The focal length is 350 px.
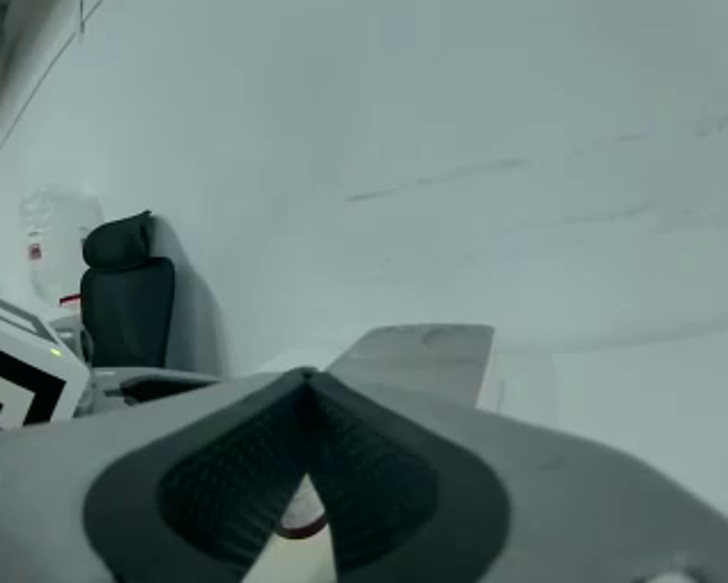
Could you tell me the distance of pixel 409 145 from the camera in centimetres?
57.3

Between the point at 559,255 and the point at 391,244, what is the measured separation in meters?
0.284

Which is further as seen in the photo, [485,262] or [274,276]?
[274,276]

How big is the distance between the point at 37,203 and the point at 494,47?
1488mm

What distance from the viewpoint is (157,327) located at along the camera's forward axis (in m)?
0.842

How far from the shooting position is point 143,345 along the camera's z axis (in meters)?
0.868

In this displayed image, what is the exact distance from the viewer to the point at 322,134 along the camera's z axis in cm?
63.1

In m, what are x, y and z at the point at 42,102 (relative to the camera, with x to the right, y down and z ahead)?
(-1.732, -0.921, 1.187)

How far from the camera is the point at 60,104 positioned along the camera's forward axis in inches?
42.95

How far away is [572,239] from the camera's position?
0.513 m

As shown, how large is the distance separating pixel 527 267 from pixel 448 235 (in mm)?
138

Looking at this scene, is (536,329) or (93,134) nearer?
(536,329)

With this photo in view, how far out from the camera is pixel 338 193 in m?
0.654

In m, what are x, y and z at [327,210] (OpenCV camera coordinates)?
(-0.072, -0.160, 0.674)

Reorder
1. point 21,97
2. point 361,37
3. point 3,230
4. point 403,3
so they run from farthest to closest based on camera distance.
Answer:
point 3,230 → point 21,97 → point 361,37 → point 403,3

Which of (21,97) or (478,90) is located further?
(21,97)

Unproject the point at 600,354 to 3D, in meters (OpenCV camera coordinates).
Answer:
(0.371, 0.114, 0.522)

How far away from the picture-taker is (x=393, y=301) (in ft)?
2.188

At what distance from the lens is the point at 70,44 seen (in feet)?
3.193

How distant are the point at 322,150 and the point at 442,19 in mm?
335

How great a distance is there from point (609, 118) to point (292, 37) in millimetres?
622

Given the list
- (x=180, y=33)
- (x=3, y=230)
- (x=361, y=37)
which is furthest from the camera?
(x=3, y=230)

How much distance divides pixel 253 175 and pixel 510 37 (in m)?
0.589
